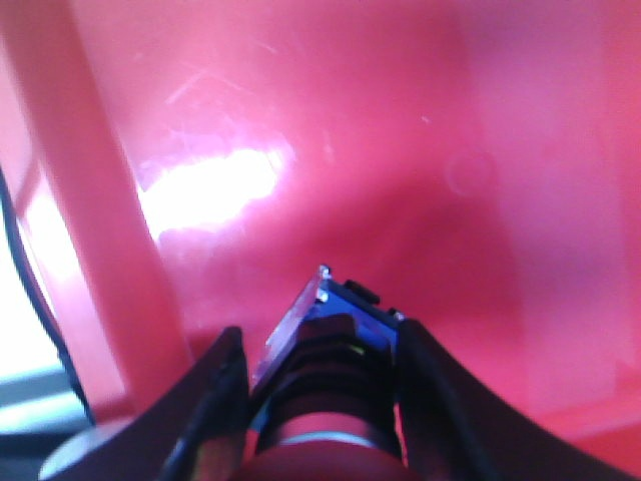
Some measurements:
what depth is the surface at x=169, y=316 at
Measure in inches. Roughly is fine.
7 inches
What depth does the camera see the red tray located at x=331, y=149 at (inches)? Roughly is fine.
7 inches
If I'm looking through this camera, how far away is the surface at x=610, y=139 (inches)? Roughly is fine.
7 inches
Let me check the distance from the red tray located at x=331, y=149 to the surface at x=169, y=316. Measure in inches. Roughly is fine.
3 inches
What is the distance between the surface at x=389, y=167 and the surface at x=610, y=139, measured point to point (inches)? Roughly is fine.
3 inches
Distance, the surface at x=65, y=113 to the surface at x=285, y=162 (inches)? Roughly is fine.
3 inches
Estimate the camera's range to the surface at x=389, y=167. Measure in inches. Roughly is fine.
7 inches
